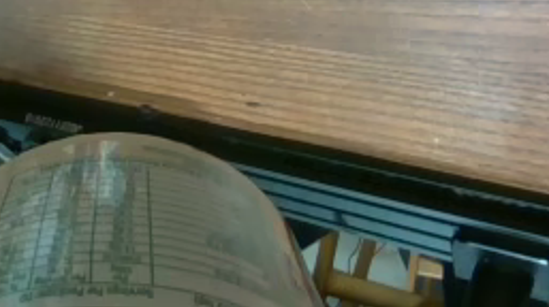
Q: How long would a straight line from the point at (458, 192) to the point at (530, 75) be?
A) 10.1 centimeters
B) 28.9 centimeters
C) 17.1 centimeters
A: A
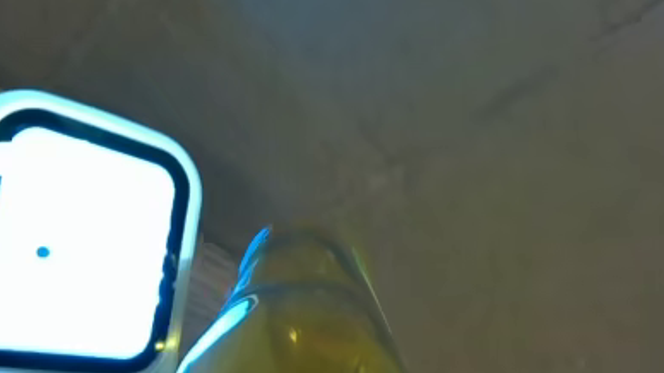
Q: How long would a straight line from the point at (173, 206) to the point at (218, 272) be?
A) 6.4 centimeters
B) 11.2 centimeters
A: B
